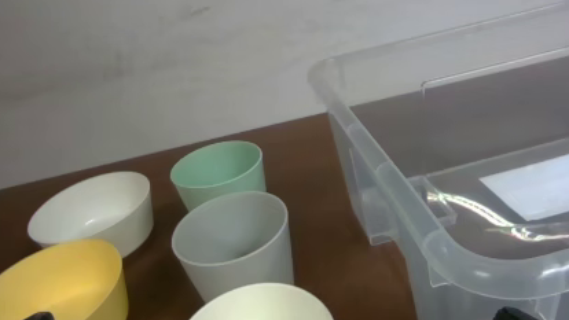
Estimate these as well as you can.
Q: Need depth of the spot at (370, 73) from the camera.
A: Roughly 37.5 cm.
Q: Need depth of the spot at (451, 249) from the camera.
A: Roughly 14.9 cm.
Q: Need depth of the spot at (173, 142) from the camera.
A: Roughly 63.2 cm.
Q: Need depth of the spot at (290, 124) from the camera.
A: Roughly 61.7 cm.
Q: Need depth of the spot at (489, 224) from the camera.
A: Roughly 35.6 cm.
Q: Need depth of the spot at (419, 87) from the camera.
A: Roughly 39.0 cm.
